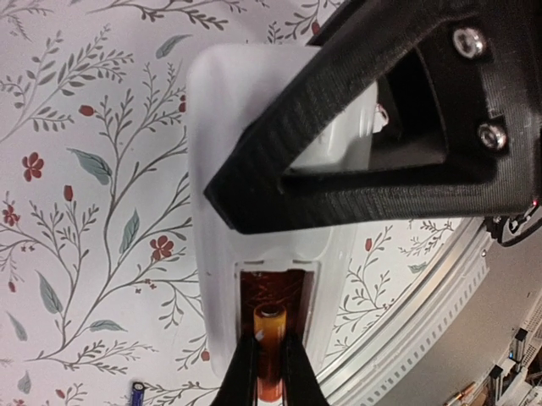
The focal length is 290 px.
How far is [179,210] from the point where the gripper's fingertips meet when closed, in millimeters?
103

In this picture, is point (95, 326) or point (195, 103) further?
point (95, 326)

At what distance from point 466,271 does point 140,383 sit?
1.181ft

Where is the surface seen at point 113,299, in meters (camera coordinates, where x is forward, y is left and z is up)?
(0.161, 0.100, -0.065)

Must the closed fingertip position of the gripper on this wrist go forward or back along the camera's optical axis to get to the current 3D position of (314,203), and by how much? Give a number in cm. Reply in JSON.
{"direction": "back", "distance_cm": 3.1}

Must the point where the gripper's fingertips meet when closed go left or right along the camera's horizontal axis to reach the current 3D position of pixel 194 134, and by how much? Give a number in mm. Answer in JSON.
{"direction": "left", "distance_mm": 18}

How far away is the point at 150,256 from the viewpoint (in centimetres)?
16.6

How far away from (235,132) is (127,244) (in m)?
0.132

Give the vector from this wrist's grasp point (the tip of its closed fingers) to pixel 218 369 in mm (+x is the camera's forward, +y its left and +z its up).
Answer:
(10, 21, -17)

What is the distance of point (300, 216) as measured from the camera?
0.063m

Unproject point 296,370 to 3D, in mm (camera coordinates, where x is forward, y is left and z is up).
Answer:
(69, -8, -47)

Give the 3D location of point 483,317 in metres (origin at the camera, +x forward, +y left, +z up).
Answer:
(0.338, -0.334, -0.185)

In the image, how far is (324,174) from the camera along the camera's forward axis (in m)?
0.063

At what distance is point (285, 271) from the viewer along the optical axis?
85 millimetres

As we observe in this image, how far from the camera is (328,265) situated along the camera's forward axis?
0.260 ft

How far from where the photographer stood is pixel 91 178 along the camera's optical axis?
0.480ft

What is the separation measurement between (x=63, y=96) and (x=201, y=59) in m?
0.128

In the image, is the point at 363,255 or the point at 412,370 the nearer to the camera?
the point at 363,255

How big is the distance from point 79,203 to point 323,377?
250 millimetres

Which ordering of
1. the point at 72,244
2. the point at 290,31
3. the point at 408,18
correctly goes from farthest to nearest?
the point at 290,31 > the point at 72,244 > the point at 408,18

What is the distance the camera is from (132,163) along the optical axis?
6.04 inches

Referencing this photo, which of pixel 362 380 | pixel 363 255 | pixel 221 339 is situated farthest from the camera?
pixel 362 380

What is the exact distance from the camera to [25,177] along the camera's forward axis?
131mm

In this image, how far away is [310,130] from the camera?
5.5 cm

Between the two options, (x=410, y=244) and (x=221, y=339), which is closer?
(x=221, y=339)

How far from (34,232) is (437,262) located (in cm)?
34.6
